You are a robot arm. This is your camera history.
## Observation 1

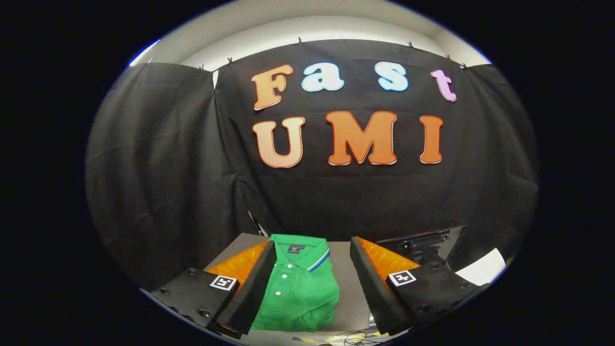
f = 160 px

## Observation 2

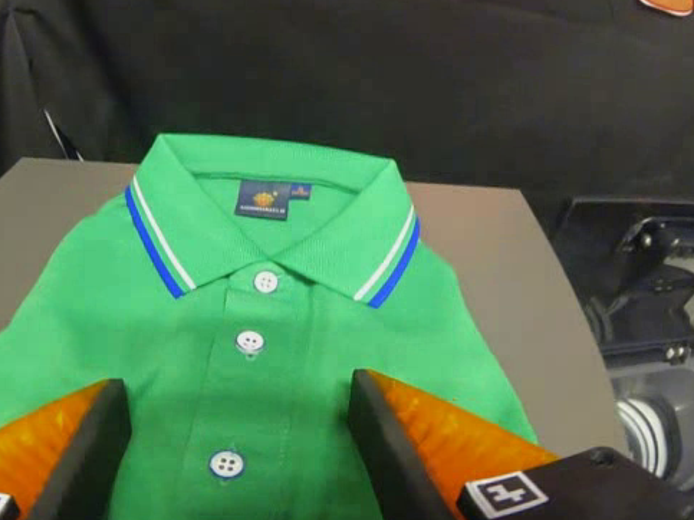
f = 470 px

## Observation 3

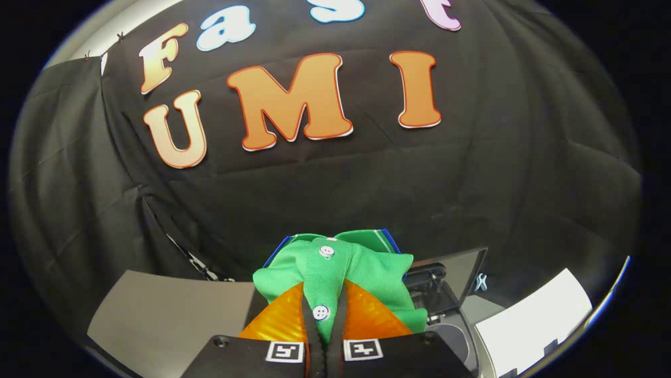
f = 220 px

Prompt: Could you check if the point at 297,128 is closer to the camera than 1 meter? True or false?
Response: True.

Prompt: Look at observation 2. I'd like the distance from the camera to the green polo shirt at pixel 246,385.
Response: 0.158 meters, roughly.

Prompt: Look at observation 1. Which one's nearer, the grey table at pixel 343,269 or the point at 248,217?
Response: Should be the grey table at pixel 343,269.

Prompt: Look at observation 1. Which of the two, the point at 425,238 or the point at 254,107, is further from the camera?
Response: the point at 254,107

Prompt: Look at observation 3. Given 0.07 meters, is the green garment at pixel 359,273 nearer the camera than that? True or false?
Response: False.

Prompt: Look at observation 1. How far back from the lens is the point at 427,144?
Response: It's about 0.729 meters away.

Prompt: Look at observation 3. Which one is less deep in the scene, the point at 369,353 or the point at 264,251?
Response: Going with the point at 369,353.

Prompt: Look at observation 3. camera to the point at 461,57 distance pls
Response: Estimated at 0.585 meters.

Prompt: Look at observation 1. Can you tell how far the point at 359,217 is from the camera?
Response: About 0.961 meters from the camera.

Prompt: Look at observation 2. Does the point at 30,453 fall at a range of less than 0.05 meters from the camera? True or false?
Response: False.

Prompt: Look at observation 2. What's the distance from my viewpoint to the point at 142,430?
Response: Looks like 0.140 meters.

